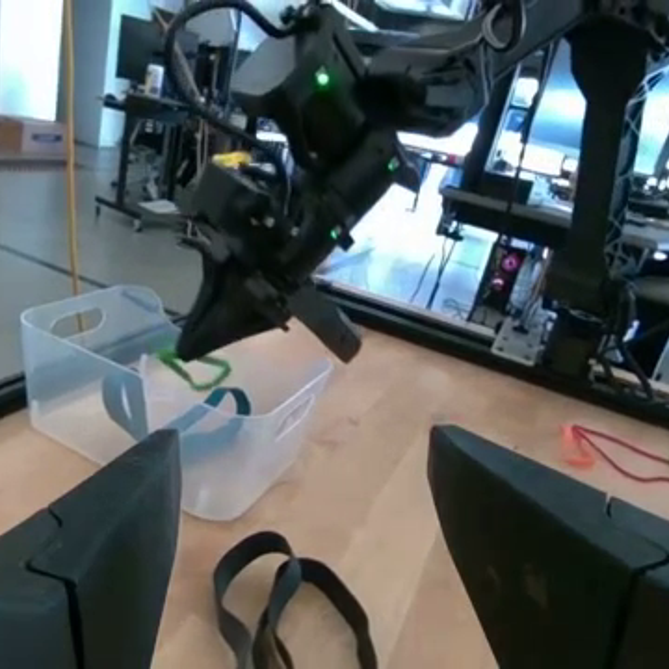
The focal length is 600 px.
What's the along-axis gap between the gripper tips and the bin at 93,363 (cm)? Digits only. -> 24.0
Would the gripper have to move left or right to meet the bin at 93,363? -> left
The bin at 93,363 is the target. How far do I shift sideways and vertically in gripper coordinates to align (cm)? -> 10.3 left and 8.2 down
